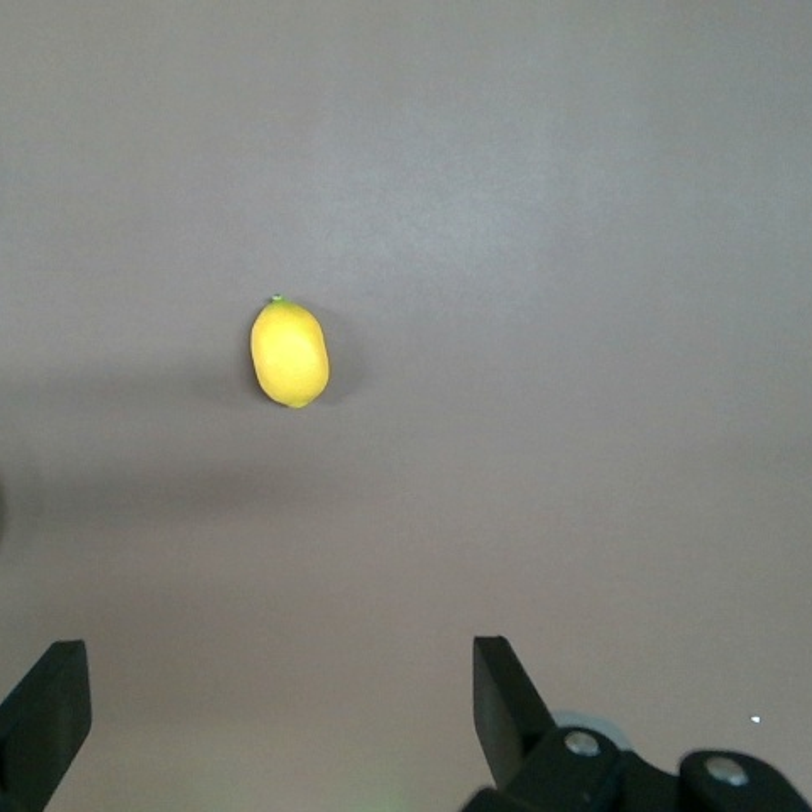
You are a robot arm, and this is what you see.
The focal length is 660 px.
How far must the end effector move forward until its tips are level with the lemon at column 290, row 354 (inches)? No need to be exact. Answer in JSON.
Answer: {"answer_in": 14}
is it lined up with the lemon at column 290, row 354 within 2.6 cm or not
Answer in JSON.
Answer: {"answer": false}
